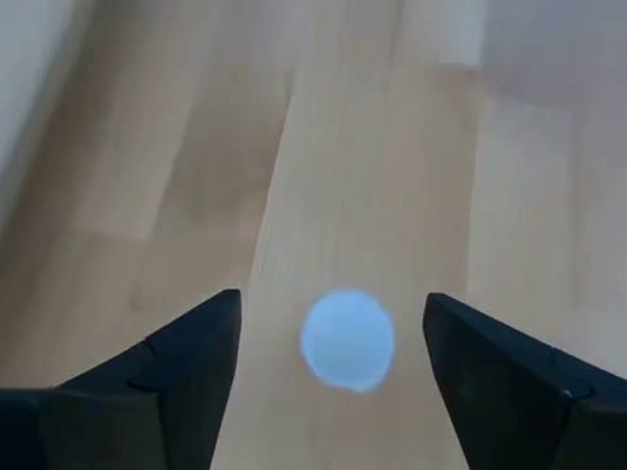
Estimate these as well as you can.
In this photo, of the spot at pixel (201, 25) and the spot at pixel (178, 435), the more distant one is the spot at pixel (201, 25).
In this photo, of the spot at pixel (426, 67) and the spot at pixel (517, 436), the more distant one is the spot at pixel (426, 67).
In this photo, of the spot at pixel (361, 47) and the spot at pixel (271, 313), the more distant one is the spot at pixel (361, 47).
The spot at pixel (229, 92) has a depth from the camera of 8.3 inches.
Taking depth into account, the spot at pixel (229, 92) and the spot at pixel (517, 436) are 7.6 inches apart.
